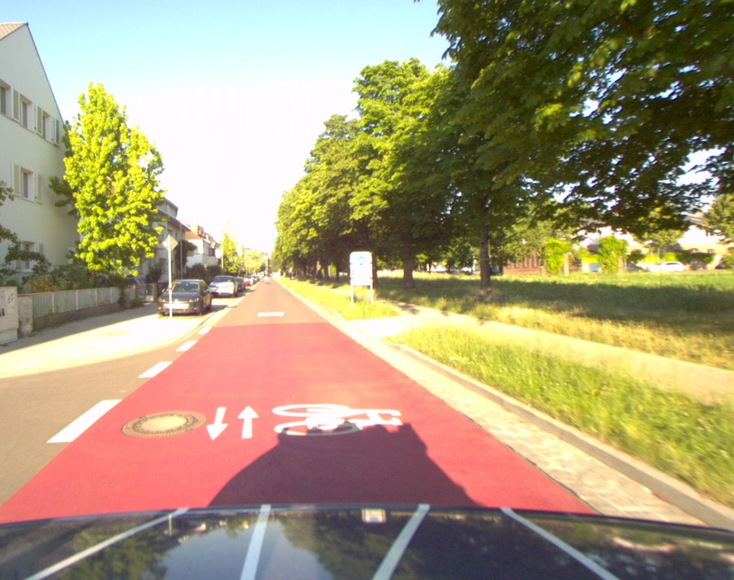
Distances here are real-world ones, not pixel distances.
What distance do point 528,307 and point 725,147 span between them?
26.4ft

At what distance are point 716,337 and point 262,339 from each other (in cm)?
918

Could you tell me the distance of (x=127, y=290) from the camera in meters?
20.8

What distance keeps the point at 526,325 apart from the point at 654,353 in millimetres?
3798

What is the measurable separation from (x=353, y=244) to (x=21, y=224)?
3434 centimetres

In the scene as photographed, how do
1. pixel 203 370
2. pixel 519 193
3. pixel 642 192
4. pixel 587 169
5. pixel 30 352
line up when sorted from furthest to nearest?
pixel 519 193, pixel 587 169, pixel 642 192, pixel 30 352, pixel 203 370

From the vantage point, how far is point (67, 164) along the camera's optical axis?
17.3 metres

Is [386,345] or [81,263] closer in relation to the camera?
[386,345]

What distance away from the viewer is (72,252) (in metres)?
19.6

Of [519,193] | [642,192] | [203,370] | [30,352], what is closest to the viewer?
[203,370]

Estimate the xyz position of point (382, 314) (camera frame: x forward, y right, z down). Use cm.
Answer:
(1679, 30, 84)

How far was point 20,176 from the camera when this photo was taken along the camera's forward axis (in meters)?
15.8

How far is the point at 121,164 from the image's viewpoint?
20.1m

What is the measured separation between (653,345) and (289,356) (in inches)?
262

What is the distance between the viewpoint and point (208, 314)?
19239 millimetres

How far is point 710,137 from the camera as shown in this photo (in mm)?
9611

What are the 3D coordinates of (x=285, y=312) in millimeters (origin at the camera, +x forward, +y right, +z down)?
(20233, -3774, 982)

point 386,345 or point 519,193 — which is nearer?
point 386,345

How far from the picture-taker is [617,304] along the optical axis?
18.6 m

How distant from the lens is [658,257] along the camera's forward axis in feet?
263

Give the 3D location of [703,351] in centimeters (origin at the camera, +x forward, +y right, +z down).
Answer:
(915, 528, 98)

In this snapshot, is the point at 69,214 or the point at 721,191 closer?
the point at 721,191

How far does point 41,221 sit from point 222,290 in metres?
15.0
